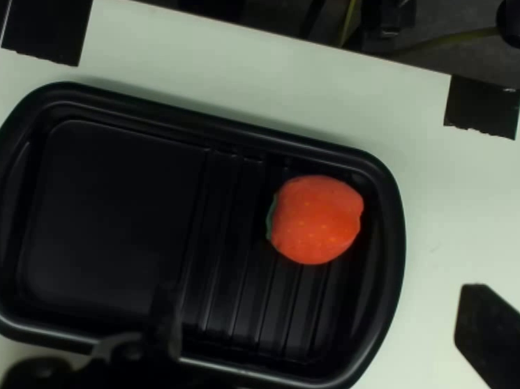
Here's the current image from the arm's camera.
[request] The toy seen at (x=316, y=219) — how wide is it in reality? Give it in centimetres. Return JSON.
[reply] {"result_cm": 5.2}
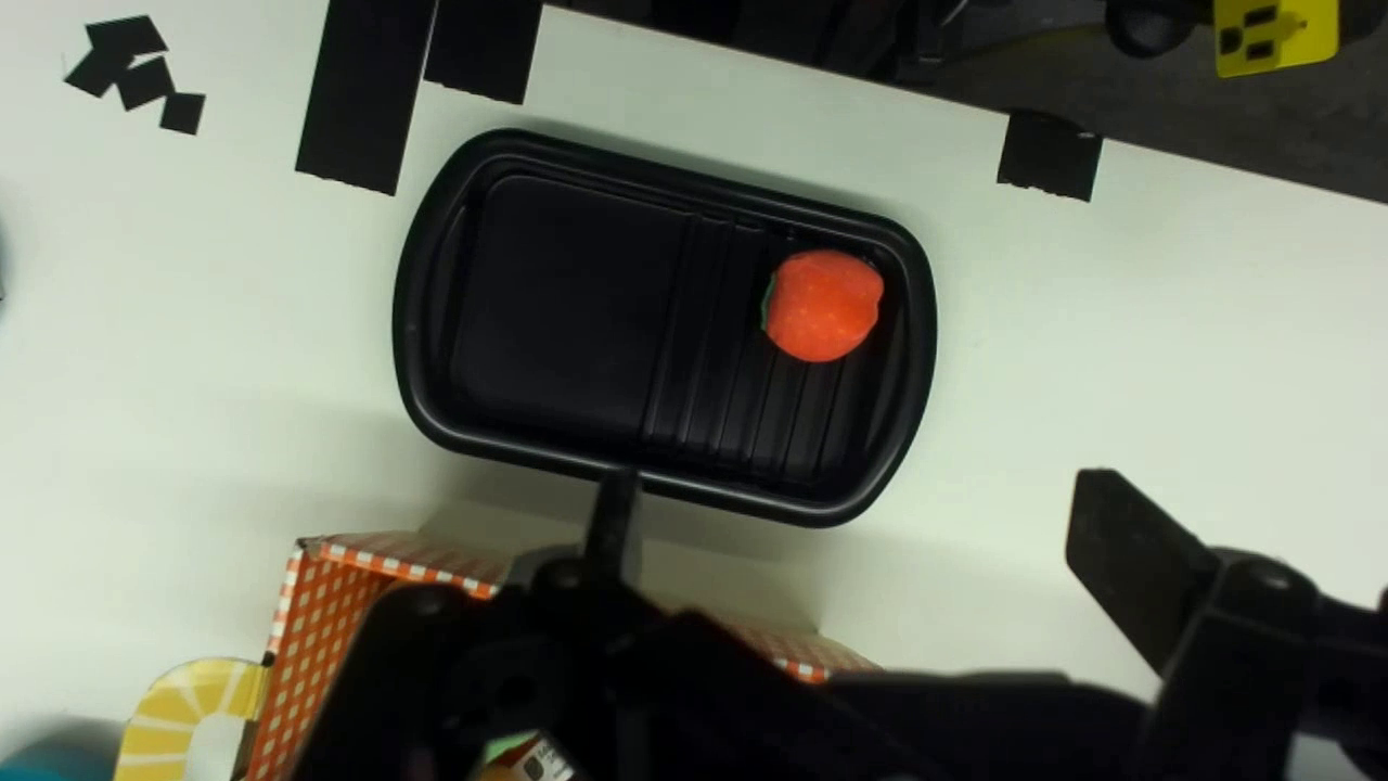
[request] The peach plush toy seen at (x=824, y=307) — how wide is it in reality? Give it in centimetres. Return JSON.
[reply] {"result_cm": 5.1}
